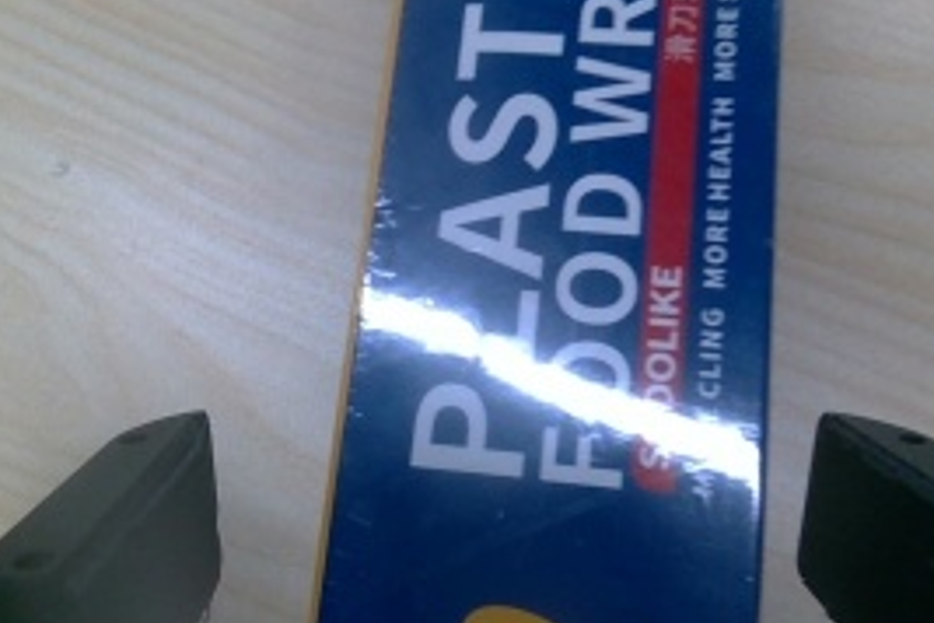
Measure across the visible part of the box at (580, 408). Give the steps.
Physical size: about 5.0 cm
Edge pixels: (346, 397), (766, 417)
Apparent size = sqrt((766 - 346)^2 + (417 - 397)^2) = 420 px
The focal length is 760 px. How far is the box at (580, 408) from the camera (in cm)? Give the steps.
Distance from the camera = focal length * physical size / apparent size = 760 * 5.0 / 420 = 9.0 cm
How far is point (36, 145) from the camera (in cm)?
16.3
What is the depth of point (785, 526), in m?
0.14
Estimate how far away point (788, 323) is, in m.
0.14
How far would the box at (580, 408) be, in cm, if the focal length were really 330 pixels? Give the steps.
Distance from the camera = focal length * physical size / apparent size = 330 * 5.0 / 420 = 3.9 cm
